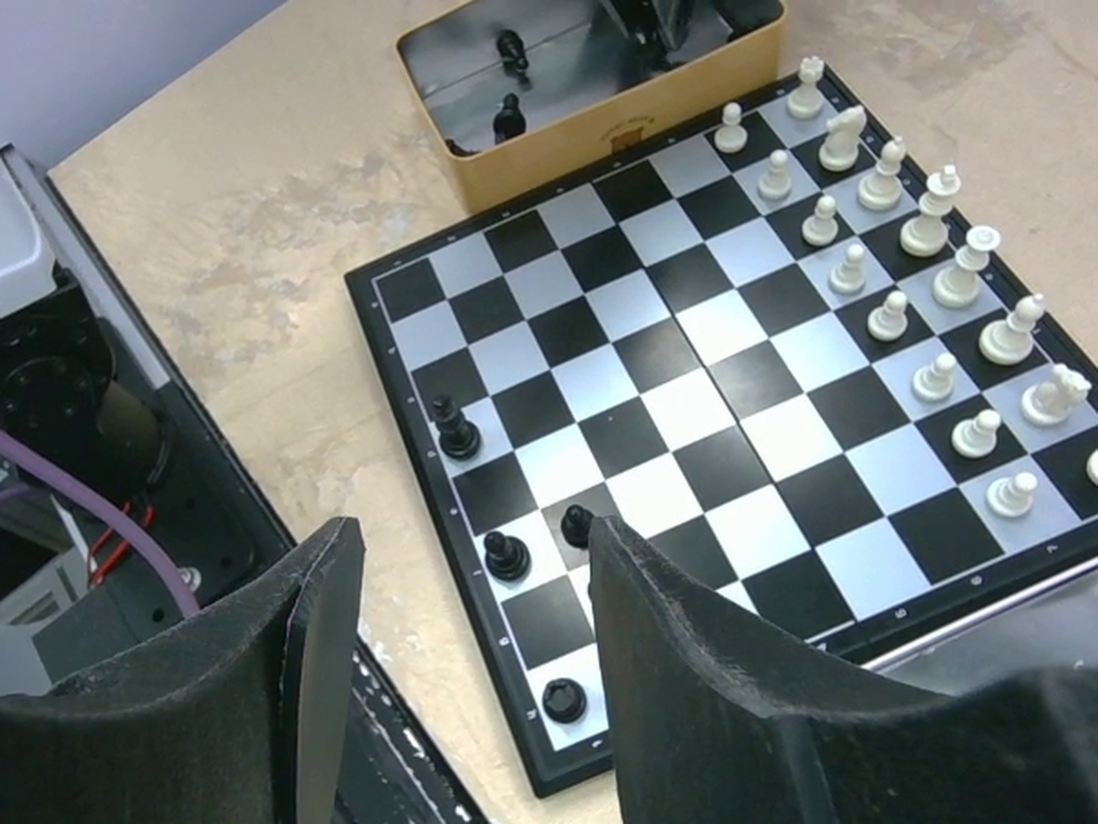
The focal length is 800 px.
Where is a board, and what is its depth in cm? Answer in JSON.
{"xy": [680, 391], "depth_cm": 36.1}
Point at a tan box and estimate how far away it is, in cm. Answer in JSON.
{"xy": [722, 73], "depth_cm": 40.7}
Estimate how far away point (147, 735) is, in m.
0.054
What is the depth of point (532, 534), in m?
0.350
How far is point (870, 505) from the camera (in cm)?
32.4
